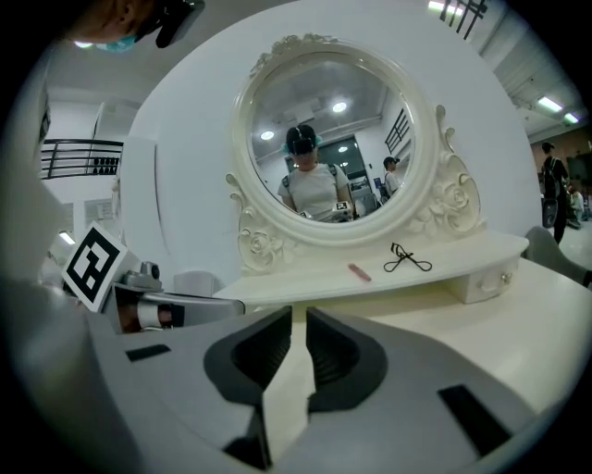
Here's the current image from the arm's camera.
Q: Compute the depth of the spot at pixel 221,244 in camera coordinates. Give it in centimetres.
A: Roughly 50 cm.
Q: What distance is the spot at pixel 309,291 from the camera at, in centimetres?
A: Roughly 24 cm.
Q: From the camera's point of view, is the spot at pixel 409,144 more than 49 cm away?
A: No.
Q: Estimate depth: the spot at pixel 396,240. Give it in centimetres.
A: Roughly 26 cm.
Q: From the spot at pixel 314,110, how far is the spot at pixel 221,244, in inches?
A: Roughly 22 in.
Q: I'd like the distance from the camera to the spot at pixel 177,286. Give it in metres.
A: Roughly 0.64 m.
